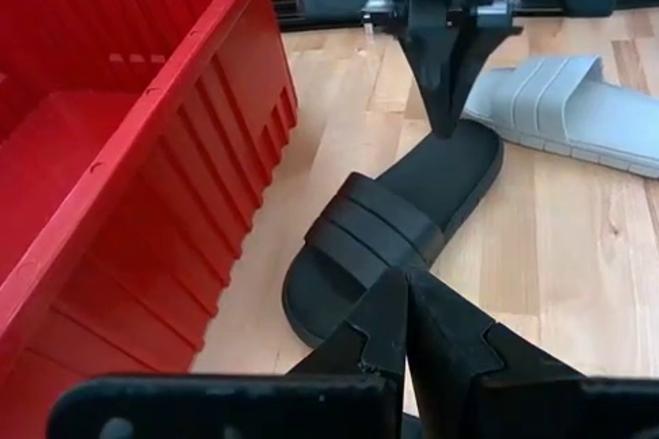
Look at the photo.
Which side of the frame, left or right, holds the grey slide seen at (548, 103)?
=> Right.
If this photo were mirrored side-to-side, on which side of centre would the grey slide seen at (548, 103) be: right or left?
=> Left.
